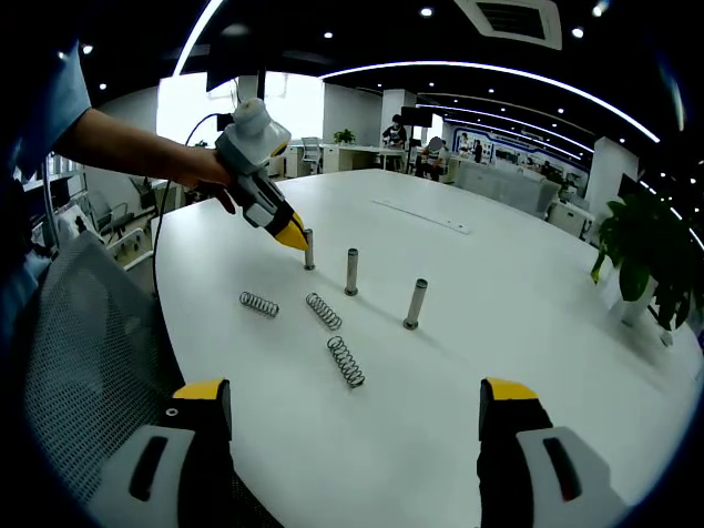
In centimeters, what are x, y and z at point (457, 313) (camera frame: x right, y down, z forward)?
(13.0, 6.0, 26.5)

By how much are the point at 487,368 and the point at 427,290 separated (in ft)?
0.452

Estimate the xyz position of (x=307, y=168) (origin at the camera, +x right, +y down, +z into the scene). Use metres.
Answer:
(-0.894, -1.934, 4.381)

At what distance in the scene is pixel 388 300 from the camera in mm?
285

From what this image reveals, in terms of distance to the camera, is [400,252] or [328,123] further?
[328,123]

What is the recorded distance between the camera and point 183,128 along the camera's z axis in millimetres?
2756

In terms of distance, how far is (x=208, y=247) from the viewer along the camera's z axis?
384 mm

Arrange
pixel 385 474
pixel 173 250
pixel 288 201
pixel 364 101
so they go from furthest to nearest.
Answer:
pixel 364 101 > pixel 288 201 > pixel 173 250 > pixel 385 474

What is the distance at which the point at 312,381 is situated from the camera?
0.596 feet

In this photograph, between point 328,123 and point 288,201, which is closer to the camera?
point 288,201

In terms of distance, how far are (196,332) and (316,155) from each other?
4.352 metres

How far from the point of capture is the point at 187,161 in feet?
0.640

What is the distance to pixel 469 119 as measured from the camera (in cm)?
514.4

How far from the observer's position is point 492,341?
22.3 cm

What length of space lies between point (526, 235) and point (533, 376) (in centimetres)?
53.6

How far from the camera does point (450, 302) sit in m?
0.284

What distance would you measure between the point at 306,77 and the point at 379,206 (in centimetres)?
518.3

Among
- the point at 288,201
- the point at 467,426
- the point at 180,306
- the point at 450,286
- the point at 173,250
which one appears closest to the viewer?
the point at 467,426

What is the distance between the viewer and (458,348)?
216 millimetres

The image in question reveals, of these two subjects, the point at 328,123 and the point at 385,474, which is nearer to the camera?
the point at 385,474

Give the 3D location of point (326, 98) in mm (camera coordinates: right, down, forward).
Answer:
(-600, -3808, 4370)

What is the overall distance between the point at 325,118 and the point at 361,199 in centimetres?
507.6

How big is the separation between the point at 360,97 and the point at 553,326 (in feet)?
21.182
